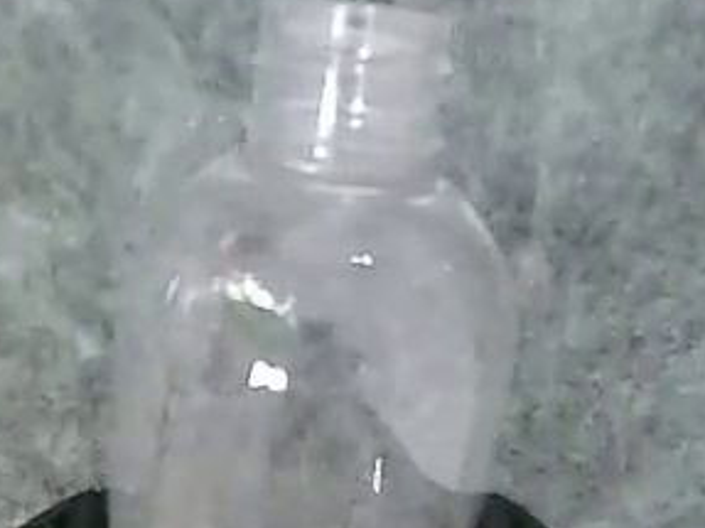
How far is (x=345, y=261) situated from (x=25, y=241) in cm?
3.7

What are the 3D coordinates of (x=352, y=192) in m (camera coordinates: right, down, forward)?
(0.000, -0.008, 0.121)

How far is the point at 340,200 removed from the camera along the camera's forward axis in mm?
121

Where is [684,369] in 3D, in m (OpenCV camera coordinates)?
(0.042, 0.013, 0.142)

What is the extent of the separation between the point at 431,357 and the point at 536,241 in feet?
0.065

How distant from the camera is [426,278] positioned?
0.126m

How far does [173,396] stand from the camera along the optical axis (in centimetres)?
12.6

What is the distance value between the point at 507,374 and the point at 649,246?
0.075 feet

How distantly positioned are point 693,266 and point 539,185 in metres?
0.022

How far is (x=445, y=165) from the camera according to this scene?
130mm

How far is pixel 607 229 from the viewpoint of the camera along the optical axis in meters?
0.135

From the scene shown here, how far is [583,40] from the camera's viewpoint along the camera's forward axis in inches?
5.06

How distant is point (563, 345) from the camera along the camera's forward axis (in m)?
0.139

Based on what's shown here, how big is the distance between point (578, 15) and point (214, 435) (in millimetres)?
63

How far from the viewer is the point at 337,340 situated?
125mm

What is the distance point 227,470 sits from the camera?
0.128m

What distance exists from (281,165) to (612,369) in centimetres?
5.1

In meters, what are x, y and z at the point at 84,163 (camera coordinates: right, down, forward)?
(-0.030, -0.011, 0.126)
